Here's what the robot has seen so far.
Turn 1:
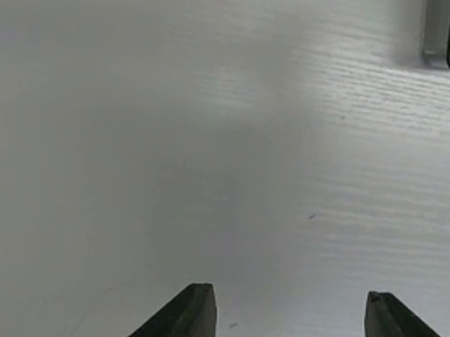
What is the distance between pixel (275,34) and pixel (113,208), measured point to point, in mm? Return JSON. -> {"estimate_mm": 110}
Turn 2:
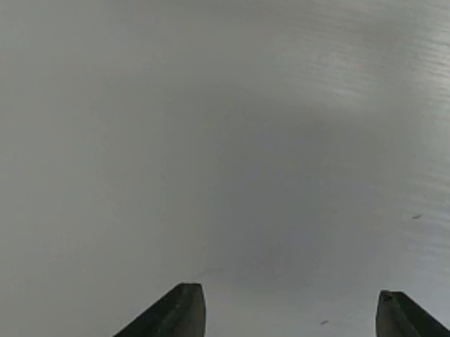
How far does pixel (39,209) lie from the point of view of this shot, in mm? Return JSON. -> {"estimate_mm": 322}
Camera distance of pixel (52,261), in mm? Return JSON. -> {"estimate_mm": 326}
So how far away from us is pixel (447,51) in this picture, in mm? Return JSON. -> {"estimate_mm": 262}
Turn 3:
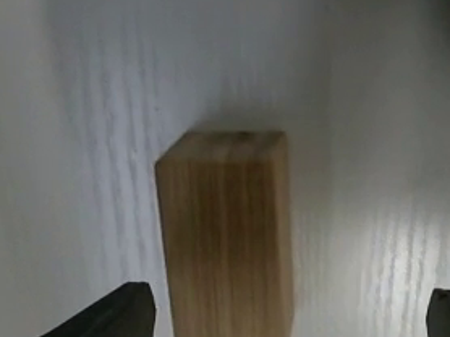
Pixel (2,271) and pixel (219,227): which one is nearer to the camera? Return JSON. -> {"estimate": "pixel (219,227)"}
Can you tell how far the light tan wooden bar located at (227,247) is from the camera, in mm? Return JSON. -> {"estimate_mm": 157}
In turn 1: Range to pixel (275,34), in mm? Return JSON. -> {"estimate_mm": 289}
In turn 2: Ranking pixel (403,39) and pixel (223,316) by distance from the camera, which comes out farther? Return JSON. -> {"estimate": "pixel (223,316)"}
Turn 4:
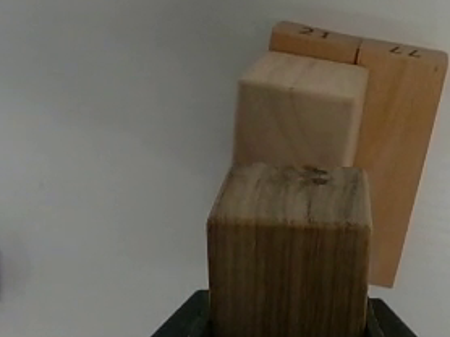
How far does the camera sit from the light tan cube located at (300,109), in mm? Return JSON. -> {"estimate_mm": 152}
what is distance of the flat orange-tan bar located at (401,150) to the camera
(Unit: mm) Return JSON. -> {"estimate_mm": 180}
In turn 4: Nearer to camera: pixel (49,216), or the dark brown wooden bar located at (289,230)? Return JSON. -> {"estimate": "dark brown wooden bar located at (289,230)"}
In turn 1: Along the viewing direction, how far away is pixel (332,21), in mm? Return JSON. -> {"estimate_mm": 286}
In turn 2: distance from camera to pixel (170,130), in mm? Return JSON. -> {"estimate_mm": 298}
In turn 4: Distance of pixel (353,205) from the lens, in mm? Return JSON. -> {"estimate_mm": 114}
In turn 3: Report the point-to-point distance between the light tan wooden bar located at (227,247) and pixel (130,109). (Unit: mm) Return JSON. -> {"estimate_mm": 51}
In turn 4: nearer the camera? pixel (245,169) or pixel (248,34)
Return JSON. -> {"estimate": "pixel (245,169)"}
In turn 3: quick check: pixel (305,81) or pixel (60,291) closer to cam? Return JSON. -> {"estimate": "pixel (305,81)"}
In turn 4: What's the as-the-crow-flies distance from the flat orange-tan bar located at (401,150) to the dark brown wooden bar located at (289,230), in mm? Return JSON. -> {"estimate_mm": 83}
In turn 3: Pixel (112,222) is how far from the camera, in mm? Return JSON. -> {"estimate_mm": 194}
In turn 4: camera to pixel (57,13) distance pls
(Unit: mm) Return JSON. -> {"estimate_mm": 211}
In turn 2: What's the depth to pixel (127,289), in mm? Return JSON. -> {"estimate_mm": 318}
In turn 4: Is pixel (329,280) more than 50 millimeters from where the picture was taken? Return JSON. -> {"estimate": true}
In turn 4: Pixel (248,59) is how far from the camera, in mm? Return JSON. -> {"estimate_mm": 197}
